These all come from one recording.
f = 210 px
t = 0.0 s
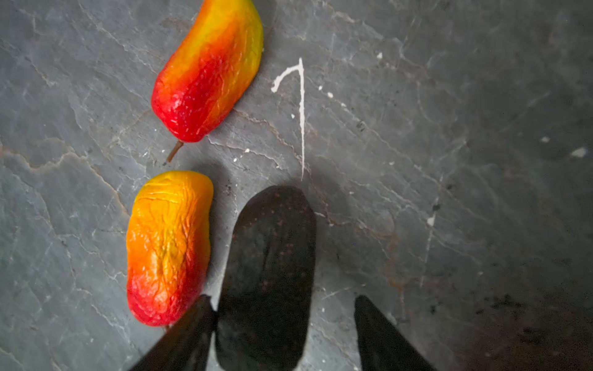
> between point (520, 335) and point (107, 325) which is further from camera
Point (107, 325)
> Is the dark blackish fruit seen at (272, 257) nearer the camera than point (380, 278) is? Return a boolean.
True
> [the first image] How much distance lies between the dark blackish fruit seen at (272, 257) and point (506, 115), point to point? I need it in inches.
5.5 inches
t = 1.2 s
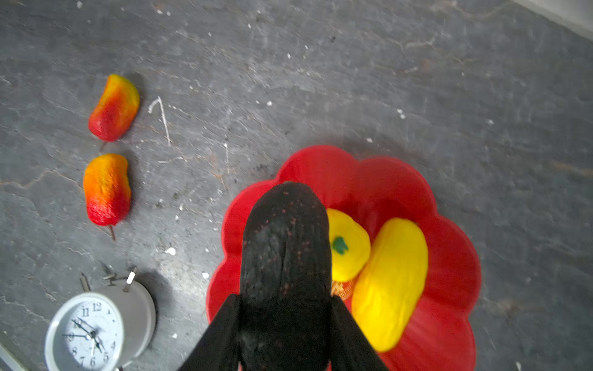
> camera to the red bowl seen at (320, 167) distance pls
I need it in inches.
8.8 inches
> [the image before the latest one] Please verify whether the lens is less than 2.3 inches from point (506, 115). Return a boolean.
False
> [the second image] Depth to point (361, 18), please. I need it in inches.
11.3 inches
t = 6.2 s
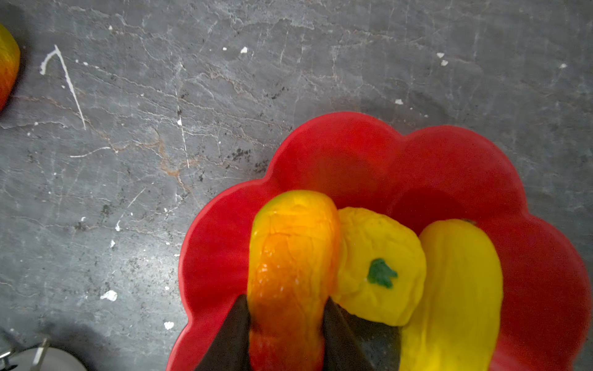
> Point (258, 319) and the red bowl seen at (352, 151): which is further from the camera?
The red bowl seen at (352, 151)
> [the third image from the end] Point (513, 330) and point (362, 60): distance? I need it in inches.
6.3 inches
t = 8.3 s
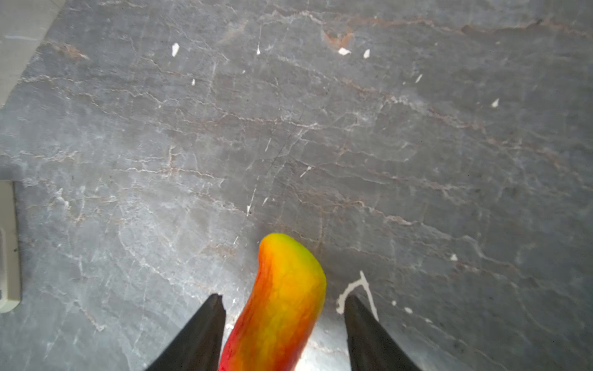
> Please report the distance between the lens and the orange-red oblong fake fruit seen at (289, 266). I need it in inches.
3.7 inches
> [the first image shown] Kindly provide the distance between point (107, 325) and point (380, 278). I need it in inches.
7.6 inches
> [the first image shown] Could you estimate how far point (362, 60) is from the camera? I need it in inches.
4.8 inches
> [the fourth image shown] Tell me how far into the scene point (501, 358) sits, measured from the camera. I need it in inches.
3.9 inches
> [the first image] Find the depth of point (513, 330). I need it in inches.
4.4 inches
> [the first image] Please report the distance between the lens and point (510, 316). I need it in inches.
4.4 inches
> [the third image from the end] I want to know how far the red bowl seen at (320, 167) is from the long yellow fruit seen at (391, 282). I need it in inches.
4.8 inches
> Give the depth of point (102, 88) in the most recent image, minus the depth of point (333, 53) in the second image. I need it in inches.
-4.3 inches
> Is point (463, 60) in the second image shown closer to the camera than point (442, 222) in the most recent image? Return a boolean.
False
